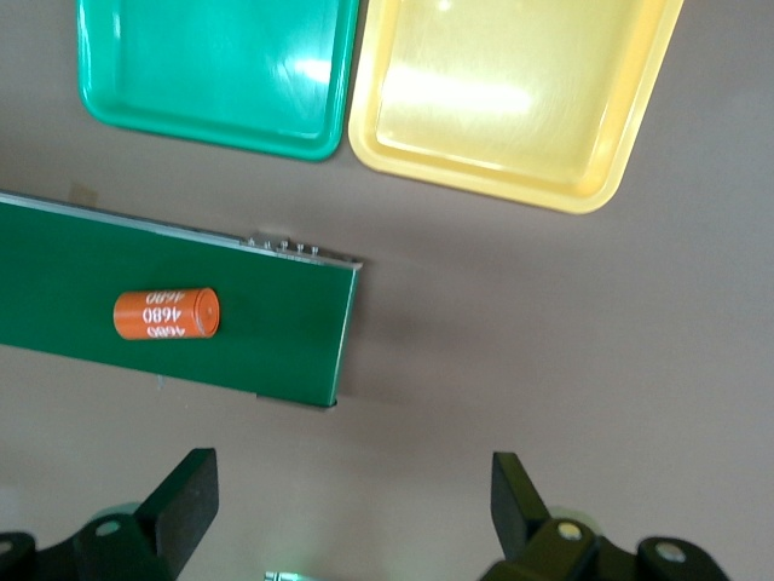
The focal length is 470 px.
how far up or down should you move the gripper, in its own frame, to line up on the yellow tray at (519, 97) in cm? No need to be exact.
21 cm up.
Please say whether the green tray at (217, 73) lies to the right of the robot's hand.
No.
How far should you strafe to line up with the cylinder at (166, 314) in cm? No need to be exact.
19 cm left.
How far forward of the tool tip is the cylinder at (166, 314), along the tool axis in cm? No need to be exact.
Around 27 cm.
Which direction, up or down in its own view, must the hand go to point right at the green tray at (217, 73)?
Up.
